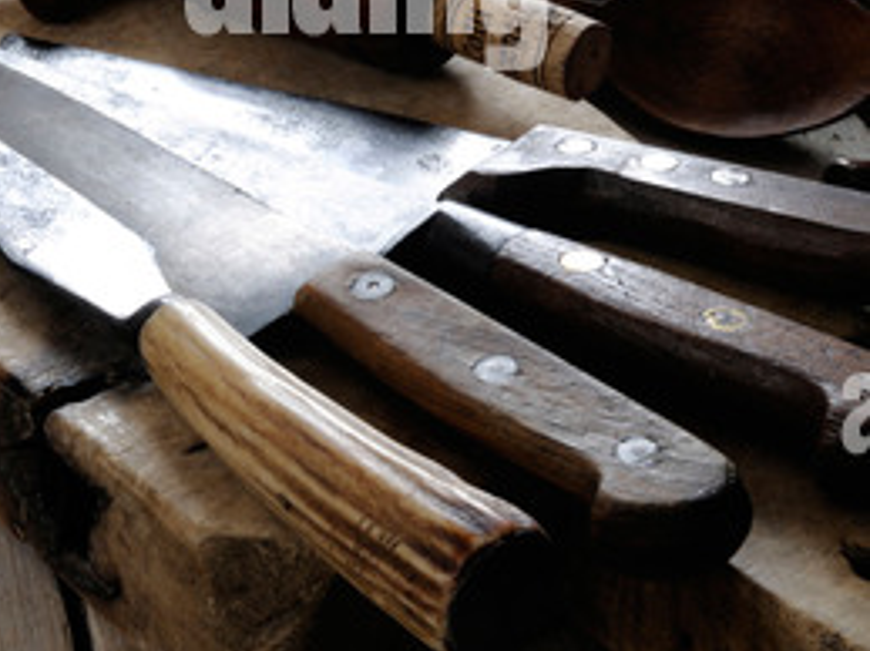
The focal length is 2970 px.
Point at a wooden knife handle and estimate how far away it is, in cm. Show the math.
Location: (535, 414)
Edges: (320, 276), (740, 541)
Apparent size = sqrt((740 - 320)^2 + (541 - 276)^2) = 497 px
Actual size: about 12.1 cm
Distance = focal length * actual size / apparent size = 2970 * 12.1 / 497 = 72.3 cm
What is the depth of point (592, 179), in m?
0.81
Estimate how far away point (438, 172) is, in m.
0.83
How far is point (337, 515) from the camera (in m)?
0.70
